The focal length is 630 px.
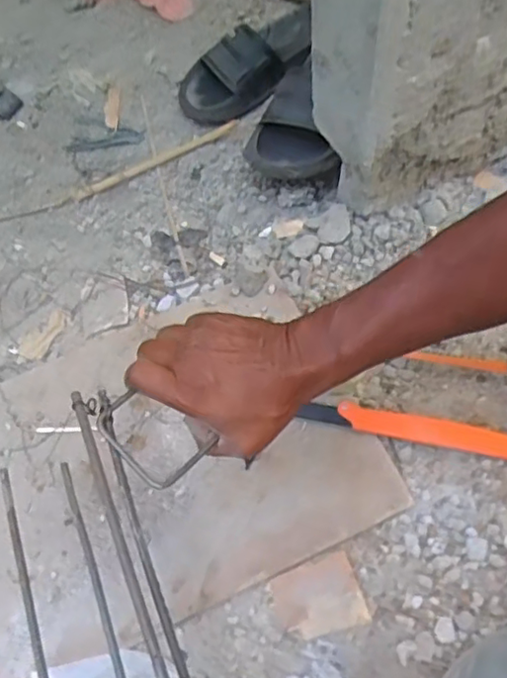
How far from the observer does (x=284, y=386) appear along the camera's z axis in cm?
44.1

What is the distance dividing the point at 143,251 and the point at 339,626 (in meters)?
0.48

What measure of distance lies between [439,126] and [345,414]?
1.005ft

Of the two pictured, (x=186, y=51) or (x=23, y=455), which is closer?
(x=23, y=455)

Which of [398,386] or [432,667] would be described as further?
[398,386]

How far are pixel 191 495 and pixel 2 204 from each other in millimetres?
482

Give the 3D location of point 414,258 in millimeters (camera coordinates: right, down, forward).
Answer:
(107, -53, 415)

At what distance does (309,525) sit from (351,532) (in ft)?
0.12

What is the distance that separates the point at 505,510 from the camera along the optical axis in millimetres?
575

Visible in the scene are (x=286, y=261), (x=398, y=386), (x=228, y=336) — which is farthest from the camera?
(x=286, y=261)

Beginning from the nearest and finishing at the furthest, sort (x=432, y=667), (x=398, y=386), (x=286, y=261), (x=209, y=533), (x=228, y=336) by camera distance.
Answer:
(x=228, y=336) → (x=432, y=667) → (x=209, y=533) → (x=398, y=386) → (x=286, y=261)

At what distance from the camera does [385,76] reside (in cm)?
53.4

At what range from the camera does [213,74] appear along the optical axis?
870 millimetres

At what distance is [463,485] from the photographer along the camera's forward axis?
23.25 inches

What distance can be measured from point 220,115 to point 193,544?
567 mm

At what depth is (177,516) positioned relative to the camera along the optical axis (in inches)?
23.60

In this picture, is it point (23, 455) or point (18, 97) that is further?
point (18, 97)

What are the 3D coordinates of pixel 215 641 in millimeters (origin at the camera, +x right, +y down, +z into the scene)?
(-33, 263, 549)

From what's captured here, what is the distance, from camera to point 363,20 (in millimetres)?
505

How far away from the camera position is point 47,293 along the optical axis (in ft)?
2.51

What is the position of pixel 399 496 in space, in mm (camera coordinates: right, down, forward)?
(136, 146, 587)

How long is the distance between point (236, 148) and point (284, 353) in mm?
493

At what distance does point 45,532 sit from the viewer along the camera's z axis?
0.61m
